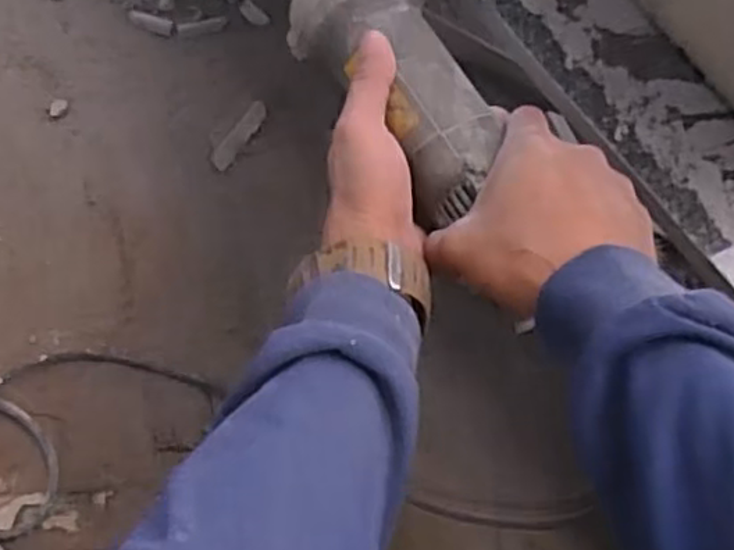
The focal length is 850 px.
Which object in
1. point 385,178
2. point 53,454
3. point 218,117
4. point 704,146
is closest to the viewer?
point 385,178

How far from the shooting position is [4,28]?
0.69 meters

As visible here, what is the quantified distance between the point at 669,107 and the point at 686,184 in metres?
0.04

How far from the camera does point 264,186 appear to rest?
0.69 meters

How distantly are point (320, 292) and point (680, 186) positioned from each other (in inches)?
7.81

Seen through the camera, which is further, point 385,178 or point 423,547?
point 423,547

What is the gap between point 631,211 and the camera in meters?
0.39

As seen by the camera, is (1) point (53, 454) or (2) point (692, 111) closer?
(2) point (692, 111)

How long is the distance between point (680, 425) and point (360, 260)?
0.15 metres

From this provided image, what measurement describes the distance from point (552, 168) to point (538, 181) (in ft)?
0.04

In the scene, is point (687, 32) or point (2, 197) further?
point (2, 197)

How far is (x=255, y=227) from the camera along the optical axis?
67.3 centimetres

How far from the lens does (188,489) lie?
1.036 feet

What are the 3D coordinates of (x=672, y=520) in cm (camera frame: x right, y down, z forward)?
(9.9, 8.0, 30.0)

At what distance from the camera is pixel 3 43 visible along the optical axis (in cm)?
68.4

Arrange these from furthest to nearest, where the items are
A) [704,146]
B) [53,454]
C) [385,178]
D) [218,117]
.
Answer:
[218,117] → [53,454] → [704,146] → [385,178]

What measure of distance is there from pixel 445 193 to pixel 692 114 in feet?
0.47

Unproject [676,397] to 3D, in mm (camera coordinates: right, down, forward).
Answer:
(106, 42, 310)

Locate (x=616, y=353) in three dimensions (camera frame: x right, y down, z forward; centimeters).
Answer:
(9.0, 2.8, 32.4)

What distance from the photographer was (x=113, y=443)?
0.63m

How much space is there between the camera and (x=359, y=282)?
0.39 m

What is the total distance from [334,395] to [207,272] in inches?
13.17

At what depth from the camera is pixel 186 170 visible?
67.7cm
